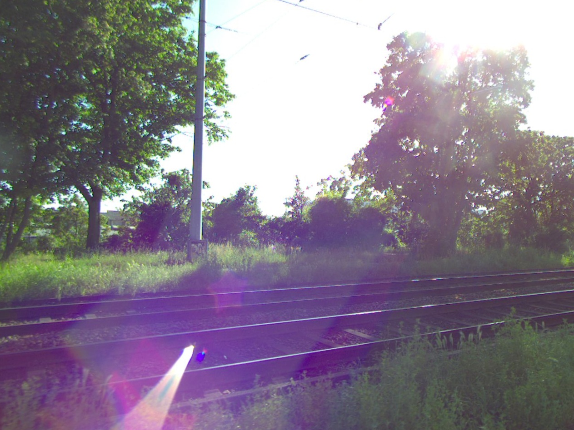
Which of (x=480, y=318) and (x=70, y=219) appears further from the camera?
(x=70, y=219)

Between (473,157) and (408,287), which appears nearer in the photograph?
(408,287)

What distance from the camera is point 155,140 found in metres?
20.3

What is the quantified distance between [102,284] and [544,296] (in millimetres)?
9060

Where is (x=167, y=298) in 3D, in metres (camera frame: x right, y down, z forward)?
(-2.27, 1.51, 8.45)

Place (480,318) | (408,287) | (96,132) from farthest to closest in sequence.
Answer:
(96,132) → (408,287) → (480,318)

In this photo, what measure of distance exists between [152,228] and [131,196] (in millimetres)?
2277

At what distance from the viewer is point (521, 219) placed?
39367 mm

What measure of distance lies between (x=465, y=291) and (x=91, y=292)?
24.6 feet

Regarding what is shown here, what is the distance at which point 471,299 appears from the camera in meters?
8.31

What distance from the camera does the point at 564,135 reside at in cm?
3621

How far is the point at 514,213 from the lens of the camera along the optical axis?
39.9 metres

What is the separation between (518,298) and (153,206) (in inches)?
815

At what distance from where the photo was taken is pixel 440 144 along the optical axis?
25.6 meters

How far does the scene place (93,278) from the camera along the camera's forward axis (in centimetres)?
903

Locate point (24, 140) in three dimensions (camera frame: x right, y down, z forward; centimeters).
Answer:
(-834, -227, 1434)

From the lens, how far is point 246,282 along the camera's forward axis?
10.1 m

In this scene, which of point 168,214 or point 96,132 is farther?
point 168,214

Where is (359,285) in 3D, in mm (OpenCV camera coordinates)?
(1762, 1646, 10845)

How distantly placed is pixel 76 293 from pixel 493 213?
40885 mm

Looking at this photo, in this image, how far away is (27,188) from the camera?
48.4 feet

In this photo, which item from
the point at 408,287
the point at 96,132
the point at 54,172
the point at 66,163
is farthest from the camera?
the point at 96,132

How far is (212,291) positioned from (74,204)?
24.7 metres
